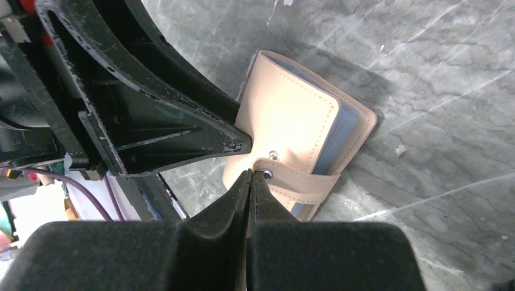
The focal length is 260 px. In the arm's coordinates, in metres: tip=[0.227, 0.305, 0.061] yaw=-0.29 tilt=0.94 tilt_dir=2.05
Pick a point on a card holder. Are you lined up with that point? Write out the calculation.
Card holder: at (308, 124)
Going straight down, the gripper lands at: (302, 158)
Gap right in the picture ~ 0.024 m
Gap up in the picture ~ 0.031 m
Picture right, in the arm's axes = (cos(yaw), sin(yaw)) = (cos(-0.29), sin(-0.29)) = (0.958, -0.286)
Picture up, in the arm's axes = (-sin(yaw), cos(yaw)) = (0.286, 0.958)
Move = gap right * picture right + gap up * picture up = 0.024 * (0.958, -0.286) + 0.031 * (0.286, 0.958) = (0.032, 0.023) m
Target = tip + move = (0.227, 0.305) + (0.032, 0.023) = (0.259, 0.328) m
Length of the move = sqrt(0.032**2 + 0.023**2) = 0.039 m
Lined up (within 0.02 m)? 0.039 >= 0.02, so no
